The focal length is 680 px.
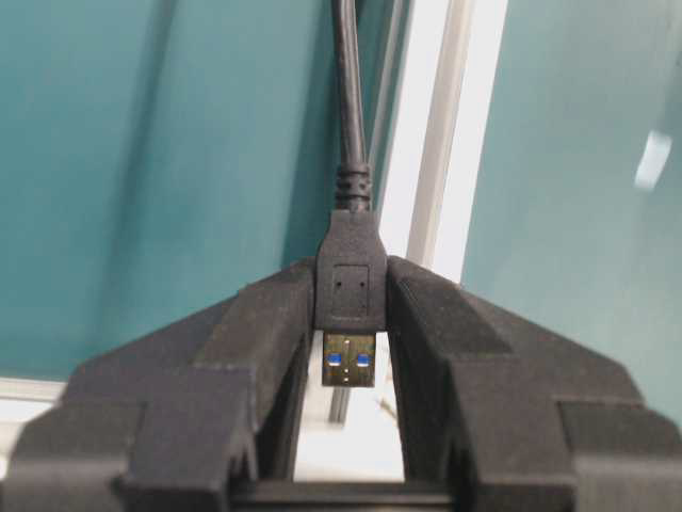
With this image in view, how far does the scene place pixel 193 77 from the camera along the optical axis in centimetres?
20.7

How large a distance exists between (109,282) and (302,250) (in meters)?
0.061

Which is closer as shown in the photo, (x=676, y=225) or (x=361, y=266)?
(x=361, y=266)

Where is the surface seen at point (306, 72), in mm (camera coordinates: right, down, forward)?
(-7, -57, 214)

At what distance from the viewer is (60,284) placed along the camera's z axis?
0.206 metres

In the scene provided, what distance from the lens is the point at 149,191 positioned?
20.9 centimetres

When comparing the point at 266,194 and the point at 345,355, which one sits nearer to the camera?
the point at 345,355

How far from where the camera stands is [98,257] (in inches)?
8.19

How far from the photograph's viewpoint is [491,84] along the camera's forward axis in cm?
22.3

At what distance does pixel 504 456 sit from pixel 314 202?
6.49 inches

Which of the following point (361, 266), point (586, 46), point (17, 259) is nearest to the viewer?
point (361, 266)

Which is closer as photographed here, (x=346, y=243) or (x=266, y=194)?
(x=346, y=243)

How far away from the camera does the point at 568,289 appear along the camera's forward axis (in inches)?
9.86

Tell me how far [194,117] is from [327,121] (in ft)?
0.137

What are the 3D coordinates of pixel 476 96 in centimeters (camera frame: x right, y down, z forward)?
(4.8, -5.0, 22.0)

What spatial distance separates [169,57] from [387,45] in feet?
0.218

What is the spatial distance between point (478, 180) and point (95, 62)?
13.0 cm

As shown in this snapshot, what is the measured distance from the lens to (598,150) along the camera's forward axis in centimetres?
24.4

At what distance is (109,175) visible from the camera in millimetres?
205

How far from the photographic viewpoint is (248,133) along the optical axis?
8.37 inches

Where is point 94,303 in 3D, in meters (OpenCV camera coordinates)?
(-0.073, 0.016, 0.210)

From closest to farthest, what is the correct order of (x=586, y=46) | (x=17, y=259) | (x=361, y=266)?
(x=361, y=266)
(x=17, y=259)
(x=586, y=46)

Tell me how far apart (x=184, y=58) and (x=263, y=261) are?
0.221 ft
